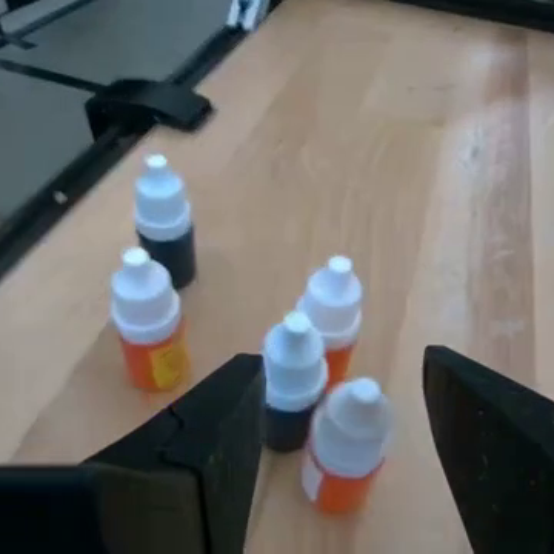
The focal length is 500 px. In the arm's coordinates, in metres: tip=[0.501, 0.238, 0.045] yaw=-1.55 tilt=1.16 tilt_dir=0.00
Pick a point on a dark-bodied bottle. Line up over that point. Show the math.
Dark-bodied bottle: at (293, 379)
Going straight down, the gripper lands at: (345, 368)
Gap right in the picture ~ -0.012 m
Gap up in the picture ~ 0.003 m
Picture right, in the arm's axes = (cos(yaw), sin(yaw)) = (cos(-1.55), sin(-1.55)) = (0.021, -1.000)
Picture up, in the arm's axes = (-sin(yaw), cos(yaw)) = (1.000, 0.021)
Move = gap right * picture right + gap up * picture up = -0.012 * (0.021, -1.000) + 0.003 * (1.000, 0.021) = (0.003, 0.012) m
Target = tip + move = (0.501, 0.238) + (0.003, 0.012) = (0.504, 0.250) m
Distance to move = sqrt(0.003**2 + 0.012**2) = 0.012 m
Lined up before the move (within 0.02 m)? 0.012 < 0.02, so yes
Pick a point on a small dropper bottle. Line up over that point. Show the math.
Small dropper bottle: at (340, 448)
Going straight down, the gripper lands at: (345, 368)
Gap right in the picture ~ -0.001 m
Gap up in the picture ~ -0.013 m
Picture right, in the arm's axes = (cos(yaw), sin(yaw)) = (cos(-1.55), sin(-1.55)) = (0.021, -1.000)
Picture up, in the arm's axes = (-sin(yaw), cos(yaw)) = (1.000, 0.021)
Move = gap right * picture right + gap up * picture up = -0.001 * (0.021, -1.000) + (-0.013) * (1.000, 0.021) = (-0.013, 0.001) m
Target = tip + move = (0.501, 0.238) + (-0.013, 0.001) = (0.488, 0.239) m
Distance to move = sqrt((-0.013)**2 + 0.001**2) = 0.013 m
Lined up before the move (within 0.02 m)? 0.013 < 0.02, so yes
